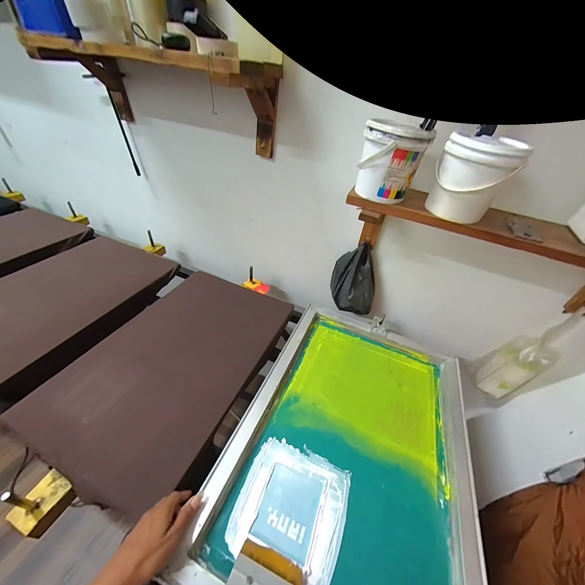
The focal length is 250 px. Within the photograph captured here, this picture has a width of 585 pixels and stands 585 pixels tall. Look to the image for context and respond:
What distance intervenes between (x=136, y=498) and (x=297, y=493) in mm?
310

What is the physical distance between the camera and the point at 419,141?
435 mm

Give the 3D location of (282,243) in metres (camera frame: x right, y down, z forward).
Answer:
(-0.045, -0.213, 1.083)

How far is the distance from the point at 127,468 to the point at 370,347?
2.112 feet

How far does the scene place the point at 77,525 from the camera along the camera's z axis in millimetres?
950

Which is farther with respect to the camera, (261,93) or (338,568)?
(261,93)

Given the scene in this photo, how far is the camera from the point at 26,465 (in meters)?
1.090

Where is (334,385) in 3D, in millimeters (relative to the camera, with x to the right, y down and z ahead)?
(108, 240, 643)

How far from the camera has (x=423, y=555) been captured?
41.4 centimetres

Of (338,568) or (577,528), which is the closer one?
(338,568)

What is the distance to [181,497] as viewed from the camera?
417 mm

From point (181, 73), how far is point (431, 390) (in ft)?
4.166

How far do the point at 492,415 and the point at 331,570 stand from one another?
30.74 inches

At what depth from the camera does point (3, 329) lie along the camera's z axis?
2.469ft

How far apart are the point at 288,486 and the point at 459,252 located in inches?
28.45

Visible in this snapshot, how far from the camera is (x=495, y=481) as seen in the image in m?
0.735

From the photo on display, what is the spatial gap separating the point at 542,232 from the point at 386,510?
1.963ft

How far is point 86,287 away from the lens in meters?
0.892

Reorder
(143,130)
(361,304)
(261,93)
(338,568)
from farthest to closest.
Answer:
(143,130)
(361,304)
(261,93)
(338,568)

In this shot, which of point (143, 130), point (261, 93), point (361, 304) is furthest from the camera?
point (143, 130)

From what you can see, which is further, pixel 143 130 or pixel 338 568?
pixel 143 130

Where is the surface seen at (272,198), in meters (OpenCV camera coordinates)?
(-0.083, -0.383, 1.015)

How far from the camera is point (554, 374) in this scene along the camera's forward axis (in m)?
0.694
